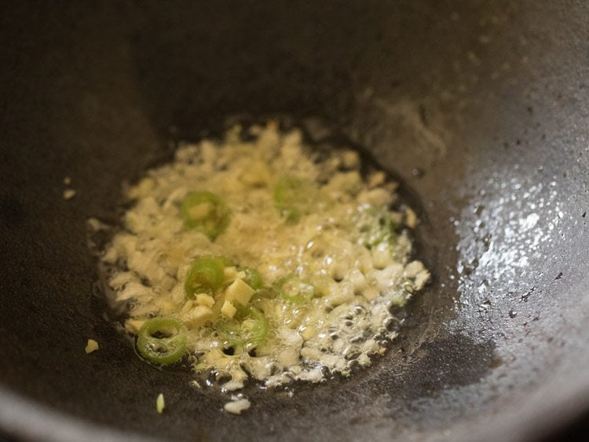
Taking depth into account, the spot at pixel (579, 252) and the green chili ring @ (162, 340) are 9.4 cm apart.
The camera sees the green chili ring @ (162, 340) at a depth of 20.8 cm.
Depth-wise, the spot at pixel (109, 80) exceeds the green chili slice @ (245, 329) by 3.6 cm.
